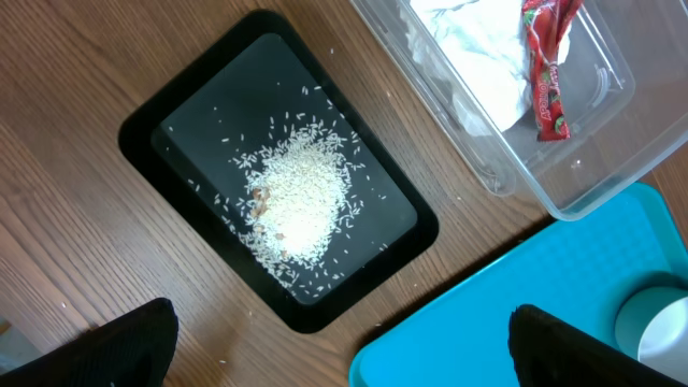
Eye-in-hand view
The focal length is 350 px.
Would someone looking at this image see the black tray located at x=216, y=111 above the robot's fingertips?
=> Yes.
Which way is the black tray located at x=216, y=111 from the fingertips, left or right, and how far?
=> Looks like 13 cm left.
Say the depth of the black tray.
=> Around 34 cm.
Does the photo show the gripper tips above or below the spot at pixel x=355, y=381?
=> In the photo, the gripper tips are above the spot at pixel x=355, y=381.
